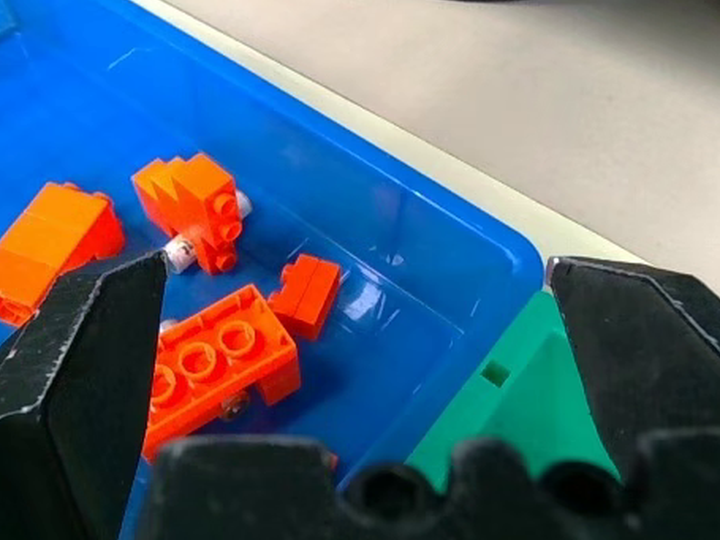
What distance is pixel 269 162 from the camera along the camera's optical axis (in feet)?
0.840

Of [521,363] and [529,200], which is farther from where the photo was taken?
[529,200]

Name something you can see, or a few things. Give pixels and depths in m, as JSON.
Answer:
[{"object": "orange block", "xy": [192, 197], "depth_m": 0.220}]

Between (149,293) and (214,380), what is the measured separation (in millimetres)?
105

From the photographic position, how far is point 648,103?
1.123 ft

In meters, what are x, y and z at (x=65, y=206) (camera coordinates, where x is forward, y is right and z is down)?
(0.241, -0.118, -0.025)

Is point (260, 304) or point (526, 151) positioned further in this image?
point (526, 151)

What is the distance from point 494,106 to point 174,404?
235mm

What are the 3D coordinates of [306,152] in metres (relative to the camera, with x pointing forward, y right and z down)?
(0.238, -0.021, -0.045)

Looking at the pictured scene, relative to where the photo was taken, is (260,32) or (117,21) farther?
(260,32)

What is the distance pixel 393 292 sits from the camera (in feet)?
0.814

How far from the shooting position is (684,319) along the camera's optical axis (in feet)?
0.238

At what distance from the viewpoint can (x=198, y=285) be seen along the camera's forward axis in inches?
9.83

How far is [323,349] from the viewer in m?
0.235

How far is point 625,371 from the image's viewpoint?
0.083 meters

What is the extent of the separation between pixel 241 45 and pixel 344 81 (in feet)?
0.217

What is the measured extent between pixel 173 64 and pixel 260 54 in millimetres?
99

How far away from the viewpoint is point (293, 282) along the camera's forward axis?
234mm
